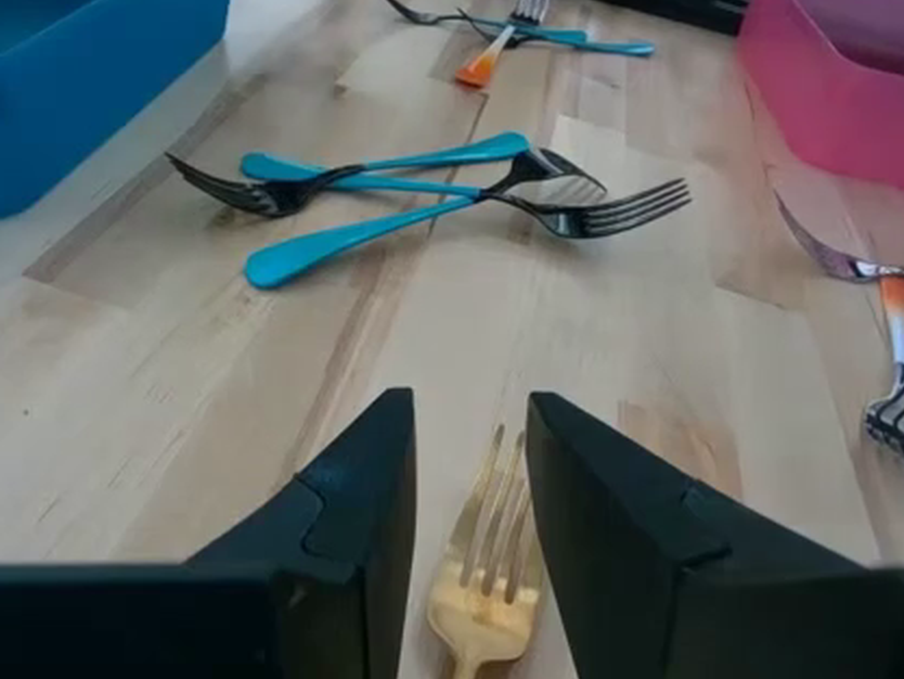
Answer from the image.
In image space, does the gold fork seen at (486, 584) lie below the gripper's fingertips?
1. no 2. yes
2. yes
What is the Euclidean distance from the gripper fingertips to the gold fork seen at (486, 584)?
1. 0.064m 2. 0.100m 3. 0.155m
2. 0.100m
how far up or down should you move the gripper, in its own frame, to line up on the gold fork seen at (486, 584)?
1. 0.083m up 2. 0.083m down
2. 0.083m down
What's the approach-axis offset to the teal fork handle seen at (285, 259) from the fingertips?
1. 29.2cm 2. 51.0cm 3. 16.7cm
3. 16.7cm
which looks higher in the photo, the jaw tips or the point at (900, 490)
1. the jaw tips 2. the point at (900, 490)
1. the jaw tips
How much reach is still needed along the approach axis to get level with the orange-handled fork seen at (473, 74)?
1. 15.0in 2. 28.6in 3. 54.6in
1. 15.0in
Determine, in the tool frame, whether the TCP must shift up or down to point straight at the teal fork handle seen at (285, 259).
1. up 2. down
2. down
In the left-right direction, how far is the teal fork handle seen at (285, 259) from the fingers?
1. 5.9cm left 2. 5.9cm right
1. 5.9cm left
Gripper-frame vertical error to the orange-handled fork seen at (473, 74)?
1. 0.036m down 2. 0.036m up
2. 0.036m up
